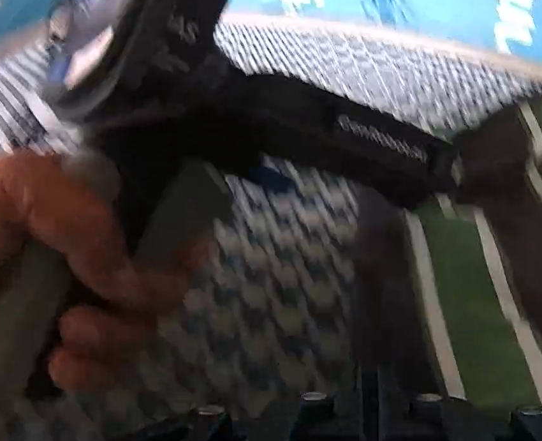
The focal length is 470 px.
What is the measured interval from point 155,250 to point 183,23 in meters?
0.08

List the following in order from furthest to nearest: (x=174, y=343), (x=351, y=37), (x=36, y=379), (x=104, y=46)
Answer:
(x=351, y=37), (x=174, y=343), (x=36, y=379), (x=104, y=46)

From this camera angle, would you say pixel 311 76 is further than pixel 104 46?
Yes

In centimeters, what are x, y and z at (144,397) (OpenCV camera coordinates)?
(-6.1, 7.9, 20.4)

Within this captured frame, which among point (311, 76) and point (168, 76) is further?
point (311, 76)

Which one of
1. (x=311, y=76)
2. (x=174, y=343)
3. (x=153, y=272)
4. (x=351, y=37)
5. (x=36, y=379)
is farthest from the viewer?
(x=351, y=37)

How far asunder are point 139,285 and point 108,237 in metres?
0.03

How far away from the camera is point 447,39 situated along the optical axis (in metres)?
0.44

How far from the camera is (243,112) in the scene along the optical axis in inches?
6.20

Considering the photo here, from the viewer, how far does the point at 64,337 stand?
0.15 m

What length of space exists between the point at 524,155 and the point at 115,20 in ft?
0.58

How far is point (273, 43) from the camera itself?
525mm

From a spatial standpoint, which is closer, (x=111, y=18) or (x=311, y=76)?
(x=111, y=18)

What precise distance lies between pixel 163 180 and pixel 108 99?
0.05 metres

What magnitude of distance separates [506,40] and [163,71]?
1.302 ft

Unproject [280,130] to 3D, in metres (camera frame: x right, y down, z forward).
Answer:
(0.003, -0.031, 0.163)

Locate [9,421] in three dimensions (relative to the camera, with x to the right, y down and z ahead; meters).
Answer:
(-0.141, 0.097, 0.204)

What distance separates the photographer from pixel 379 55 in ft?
1.47

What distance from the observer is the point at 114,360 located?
166mm

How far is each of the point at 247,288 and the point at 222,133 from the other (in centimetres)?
10.4

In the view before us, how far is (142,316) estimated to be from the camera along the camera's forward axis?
175 millimetres

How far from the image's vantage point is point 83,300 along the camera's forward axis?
158 millimetres

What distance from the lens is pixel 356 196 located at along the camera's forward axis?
0.29 meters
